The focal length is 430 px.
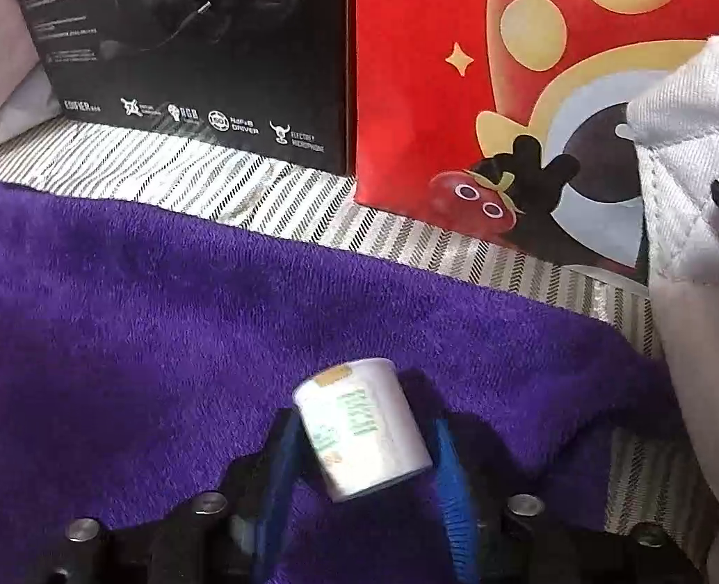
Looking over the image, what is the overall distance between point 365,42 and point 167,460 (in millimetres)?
145

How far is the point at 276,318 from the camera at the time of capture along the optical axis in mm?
127

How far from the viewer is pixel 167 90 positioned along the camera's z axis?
17.6 centimetres

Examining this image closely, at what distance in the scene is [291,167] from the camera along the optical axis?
0.628ft

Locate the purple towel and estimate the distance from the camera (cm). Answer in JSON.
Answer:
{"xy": [116, 342], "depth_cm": 13.7}

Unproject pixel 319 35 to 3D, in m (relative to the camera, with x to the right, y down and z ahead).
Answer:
(-0.014, -0.090, 0.131)

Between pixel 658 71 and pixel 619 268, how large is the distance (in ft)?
0.253

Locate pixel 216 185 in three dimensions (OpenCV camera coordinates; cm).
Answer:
(-6.6, -4.9, 18.6)

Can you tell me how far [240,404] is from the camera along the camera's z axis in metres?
0.126

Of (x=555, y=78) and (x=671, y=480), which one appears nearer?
(x=555, y=78)

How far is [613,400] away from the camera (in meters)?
0.091

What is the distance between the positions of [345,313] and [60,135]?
24.6 centimetres

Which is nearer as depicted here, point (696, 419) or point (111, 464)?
point (696, 419)

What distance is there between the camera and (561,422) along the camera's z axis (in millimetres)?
99

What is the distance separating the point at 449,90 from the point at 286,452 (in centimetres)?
10.6

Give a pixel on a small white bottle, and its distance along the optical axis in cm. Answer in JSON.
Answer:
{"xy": [363, 441], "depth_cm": 9.6}

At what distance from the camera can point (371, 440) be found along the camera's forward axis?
9.6cm

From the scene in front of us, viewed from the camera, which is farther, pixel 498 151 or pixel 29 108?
pixel 29 108

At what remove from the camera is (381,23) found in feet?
0.359
